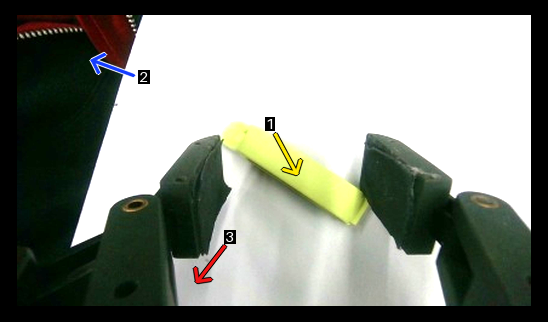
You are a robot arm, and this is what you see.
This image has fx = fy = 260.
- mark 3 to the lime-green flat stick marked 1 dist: 0.060 meters
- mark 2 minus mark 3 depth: 0.039 meters
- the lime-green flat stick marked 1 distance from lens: 0.099 meters
